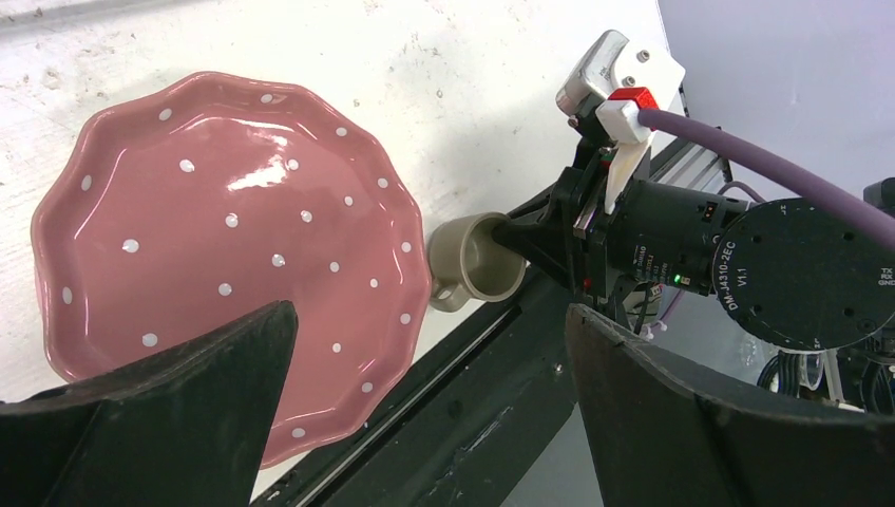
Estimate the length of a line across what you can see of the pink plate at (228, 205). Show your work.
Real size ≈ 19.1 cm
Edges: (59, 179), (417, 335)
Size in pixels = √((417 − 59)² + (335 − 179)²) = 391 px
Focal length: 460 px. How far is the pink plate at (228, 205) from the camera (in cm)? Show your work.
Depth = focal length × real size ÷ size in pixels = 460 × 19.1 ÷ 391 = 22.5 cm
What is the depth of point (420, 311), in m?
0.294
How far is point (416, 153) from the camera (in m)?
0.361
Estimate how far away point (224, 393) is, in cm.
10.3
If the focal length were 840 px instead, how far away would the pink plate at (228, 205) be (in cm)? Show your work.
Depth = focal length × real size ÷ size in pixels = 840 × 19.1 ÷ 391 = 41.0 cm
